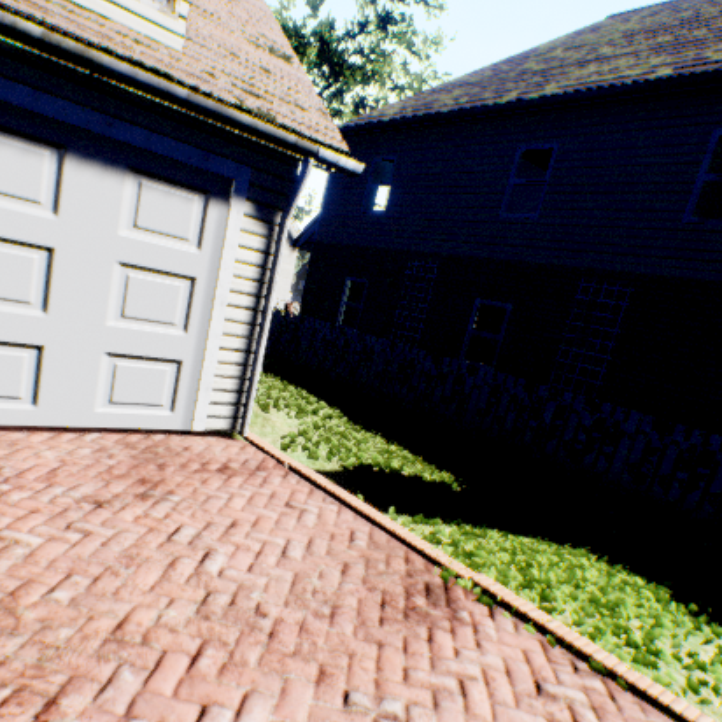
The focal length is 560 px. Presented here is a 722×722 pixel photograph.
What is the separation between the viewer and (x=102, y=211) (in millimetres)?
5366

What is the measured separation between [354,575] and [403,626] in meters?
0.63

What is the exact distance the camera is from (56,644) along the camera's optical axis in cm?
262

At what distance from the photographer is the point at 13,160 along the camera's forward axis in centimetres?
480

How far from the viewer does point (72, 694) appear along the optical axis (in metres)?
2.33

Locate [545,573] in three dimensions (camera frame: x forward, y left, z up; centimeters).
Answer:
(503, -163, -193)

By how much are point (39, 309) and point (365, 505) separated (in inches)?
145

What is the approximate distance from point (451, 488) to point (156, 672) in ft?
15.2

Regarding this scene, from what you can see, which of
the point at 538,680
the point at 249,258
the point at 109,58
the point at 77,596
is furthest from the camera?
the point at 249,258

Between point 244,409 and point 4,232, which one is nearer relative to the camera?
point 4,232

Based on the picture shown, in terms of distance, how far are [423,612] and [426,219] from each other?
43.0 feet

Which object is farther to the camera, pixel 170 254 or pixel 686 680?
pixel 170 254

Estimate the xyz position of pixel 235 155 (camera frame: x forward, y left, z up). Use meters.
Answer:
(6.11, 1.37, 2.15)

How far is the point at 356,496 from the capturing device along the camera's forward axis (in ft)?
19.1

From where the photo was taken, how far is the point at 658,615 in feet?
15.5

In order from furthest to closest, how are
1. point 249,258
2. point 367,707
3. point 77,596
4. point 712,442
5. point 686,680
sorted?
point 712,442 > point 249,258 > point 686,680 > point 77,596 > point 367,707

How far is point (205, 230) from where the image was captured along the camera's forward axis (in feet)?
20.0

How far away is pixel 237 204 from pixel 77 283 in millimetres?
1911

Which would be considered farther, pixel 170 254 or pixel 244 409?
pixel 244 409

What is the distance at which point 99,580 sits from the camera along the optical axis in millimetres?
3234

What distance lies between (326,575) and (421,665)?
3.35 feet

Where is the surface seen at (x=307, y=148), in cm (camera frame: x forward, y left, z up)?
(618, 61, 221)

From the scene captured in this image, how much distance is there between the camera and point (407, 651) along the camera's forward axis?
3.41 metres
